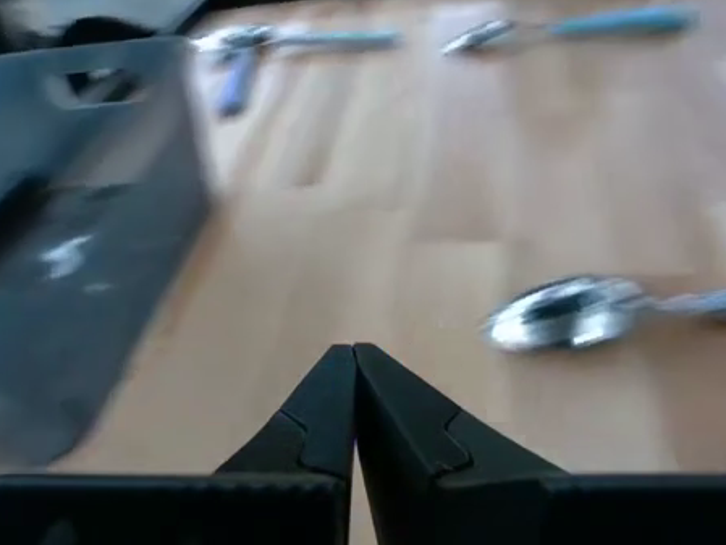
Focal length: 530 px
The z-distance from the camera to pixel (149, 253) is 0.218 metres.
The distance from the camera to pixel (675, 272) is 0.216 metres.
The distance separating pixel (15, 194) and pixel (149, 253) is roughly 0.142 metres.
Pixel (15, 194) lies at roughly 0.292 metres from the camera.
In the comparison between pixel (521, 379) and pixel (594, 270), the closer to the camera is pixel (521, 379).
In the real scene, pixel (675, 272) and pixel (477, 217) are separated by 0.082 metres, point to point.
